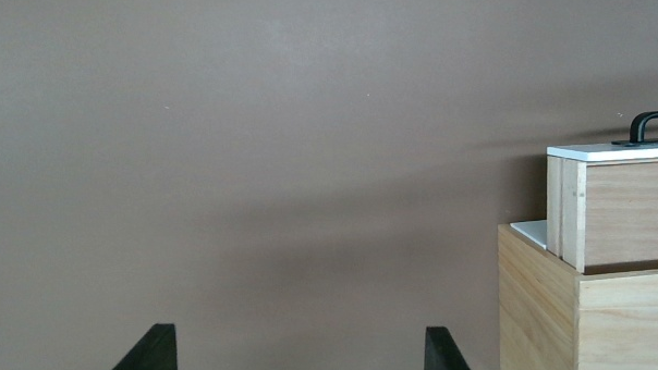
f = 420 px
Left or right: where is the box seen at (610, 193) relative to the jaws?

Right.

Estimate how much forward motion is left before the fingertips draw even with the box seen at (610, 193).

26.9 cm.

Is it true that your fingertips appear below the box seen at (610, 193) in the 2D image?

Yes.

